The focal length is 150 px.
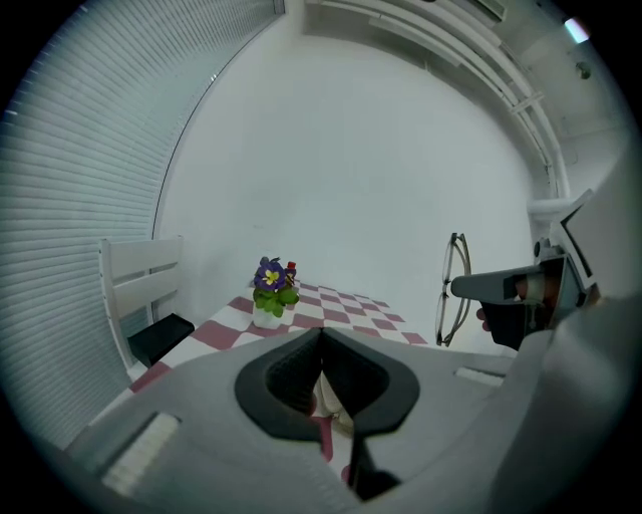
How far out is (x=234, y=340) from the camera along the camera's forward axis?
236 mm

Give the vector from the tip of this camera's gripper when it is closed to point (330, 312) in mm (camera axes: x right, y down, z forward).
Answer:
(26, 132, 365)

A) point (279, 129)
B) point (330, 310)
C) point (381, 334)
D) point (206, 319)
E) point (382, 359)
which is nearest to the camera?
point (382, 359)

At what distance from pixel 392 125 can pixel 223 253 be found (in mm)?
1146

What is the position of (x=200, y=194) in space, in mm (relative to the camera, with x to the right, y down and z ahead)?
(-596, -306, 608)

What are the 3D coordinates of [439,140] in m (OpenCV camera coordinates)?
(0.754, -0.731, 0.666)

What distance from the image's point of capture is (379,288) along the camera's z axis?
29.51 inches

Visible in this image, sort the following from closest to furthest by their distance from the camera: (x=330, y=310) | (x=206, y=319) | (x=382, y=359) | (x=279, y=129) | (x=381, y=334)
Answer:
(x=382, y=359) < (x=381, y=334) < (x=330, y=310) < (x=279, y=129) < (x=206, y=319)

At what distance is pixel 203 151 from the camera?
54.2 centimetres

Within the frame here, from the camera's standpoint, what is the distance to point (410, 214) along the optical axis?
714 millimetres

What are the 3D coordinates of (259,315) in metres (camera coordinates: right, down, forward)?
(-0.124, 0.122, 0.285)

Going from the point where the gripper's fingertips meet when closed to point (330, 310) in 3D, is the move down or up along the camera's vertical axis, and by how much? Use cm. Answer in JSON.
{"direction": "down", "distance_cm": 13.0}

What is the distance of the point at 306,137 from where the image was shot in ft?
2.092

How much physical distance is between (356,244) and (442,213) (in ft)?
1.868

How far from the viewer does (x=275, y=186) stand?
66.4 centimetres

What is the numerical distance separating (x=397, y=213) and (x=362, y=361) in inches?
31.16

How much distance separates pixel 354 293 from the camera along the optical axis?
74.4cm

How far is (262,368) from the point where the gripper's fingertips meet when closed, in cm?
6.4

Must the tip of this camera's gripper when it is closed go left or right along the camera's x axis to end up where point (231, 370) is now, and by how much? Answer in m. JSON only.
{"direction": "left", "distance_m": 0.047}

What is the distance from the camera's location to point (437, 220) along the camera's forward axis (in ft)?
2.383

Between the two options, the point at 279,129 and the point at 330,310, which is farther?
the point at 279,129

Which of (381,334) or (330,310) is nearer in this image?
(381,334)

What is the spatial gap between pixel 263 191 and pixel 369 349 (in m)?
0.752

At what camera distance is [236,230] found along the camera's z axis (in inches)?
26.70

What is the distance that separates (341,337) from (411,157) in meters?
0.971

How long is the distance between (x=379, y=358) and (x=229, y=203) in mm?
821

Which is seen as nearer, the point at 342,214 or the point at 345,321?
the point at 345,321
